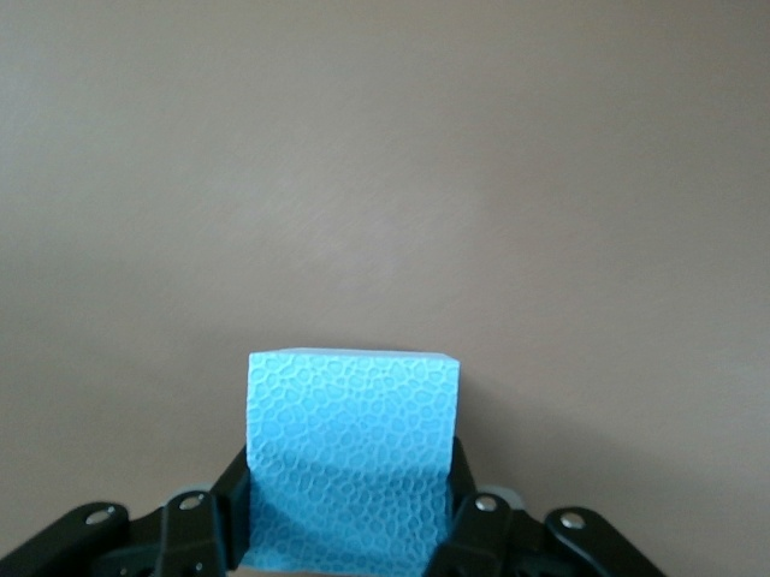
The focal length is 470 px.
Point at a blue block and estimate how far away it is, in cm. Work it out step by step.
Position in the image: (351, 427)
Edge pixels: (248, 457), (449, 466)
Size in the image = √((449 - 248)² + (466 - 457)²) = 201 px
Actual size ≈ 5.8 cm
Depth = focal length · actual size / size in the image = 470 · 5.8 / 201 = 13.6 cm
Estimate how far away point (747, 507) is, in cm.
18.5
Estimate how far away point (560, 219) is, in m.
0.200
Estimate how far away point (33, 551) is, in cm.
9.8
